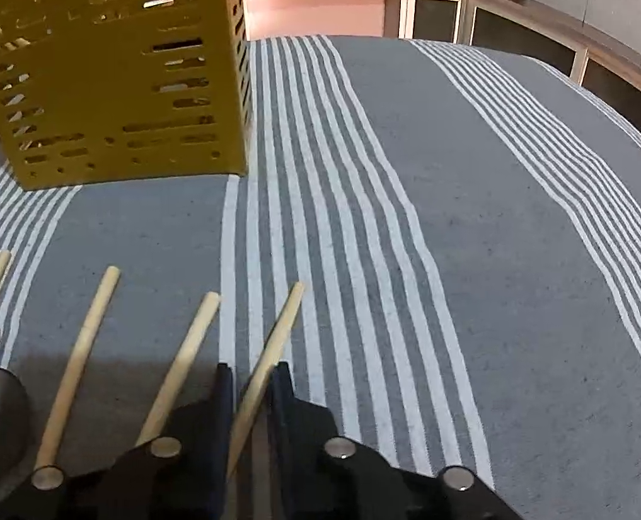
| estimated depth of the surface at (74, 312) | 134 millimeters. |
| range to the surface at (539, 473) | 103 millimeters. |
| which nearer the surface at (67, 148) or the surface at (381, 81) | The surface at (67, 148). |
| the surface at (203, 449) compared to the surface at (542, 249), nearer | The surface at (203, 449). |
